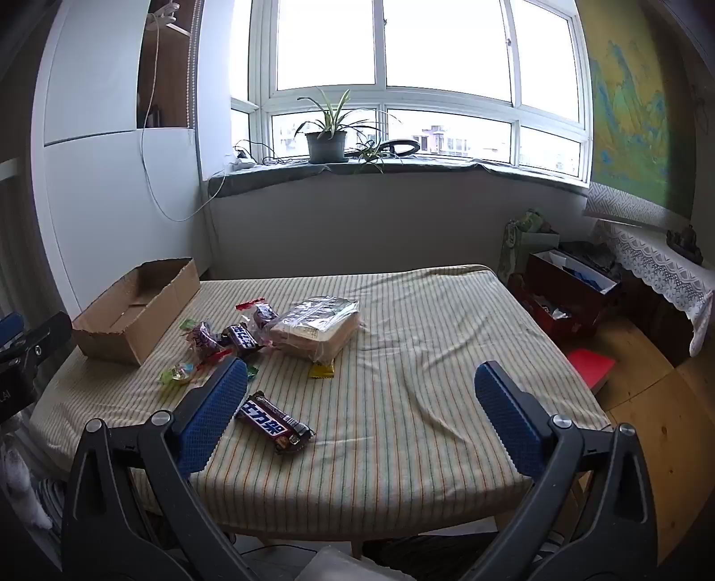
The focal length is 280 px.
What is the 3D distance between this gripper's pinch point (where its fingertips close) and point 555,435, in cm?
9.3

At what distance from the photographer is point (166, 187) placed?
0.639 m

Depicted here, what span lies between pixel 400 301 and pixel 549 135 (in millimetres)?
1892

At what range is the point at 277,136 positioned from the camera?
143.2cm

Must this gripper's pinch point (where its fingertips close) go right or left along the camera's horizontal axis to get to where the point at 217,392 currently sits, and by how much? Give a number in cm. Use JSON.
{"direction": "left", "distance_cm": 4.9}

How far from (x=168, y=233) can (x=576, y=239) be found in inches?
59.52

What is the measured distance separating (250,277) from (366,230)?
46.8 centimetres

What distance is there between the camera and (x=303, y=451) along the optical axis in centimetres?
21.2

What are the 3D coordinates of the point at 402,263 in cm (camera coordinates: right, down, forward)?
(15.6, -6.9, 96.5)

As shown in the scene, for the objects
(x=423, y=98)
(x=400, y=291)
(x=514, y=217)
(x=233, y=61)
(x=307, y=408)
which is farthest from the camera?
(x=423, y=98)

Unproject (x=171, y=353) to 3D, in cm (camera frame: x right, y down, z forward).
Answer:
(-27.2, 10.3, 32.3)

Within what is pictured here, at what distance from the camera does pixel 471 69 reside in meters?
1.229

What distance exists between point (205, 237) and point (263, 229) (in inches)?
9.26

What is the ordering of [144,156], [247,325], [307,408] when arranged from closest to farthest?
1. [307,408]
2. [247,325]
3. [144,156]

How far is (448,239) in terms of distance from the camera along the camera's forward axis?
93.0 centimetres

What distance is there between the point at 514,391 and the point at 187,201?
3.180ft

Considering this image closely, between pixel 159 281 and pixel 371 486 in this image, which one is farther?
pixel 159 281

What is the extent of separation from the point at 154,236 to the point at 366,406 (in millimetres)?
717

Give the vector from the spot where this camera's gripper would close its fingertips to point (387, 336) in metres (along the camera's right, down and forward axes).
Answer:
(0.037, 0.036, 0.237)

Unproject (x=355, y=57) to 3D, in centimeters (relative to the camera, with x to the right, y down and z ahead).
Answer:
(-2.1, -132.1, 121.9)

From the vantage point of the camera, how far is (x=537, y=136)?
1387mm

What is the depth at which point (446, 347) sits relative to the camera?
33.7 centimetres

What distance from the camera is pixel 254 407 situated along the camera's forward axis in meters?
0.235

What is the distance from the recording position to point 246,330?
0.352 metres

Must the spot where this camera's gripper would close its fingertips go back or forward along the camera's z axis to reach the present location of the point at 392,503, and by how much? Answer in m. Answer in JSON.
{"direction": "forward", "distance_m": 0.039}

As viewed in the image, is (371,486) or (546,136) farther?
(546,136)
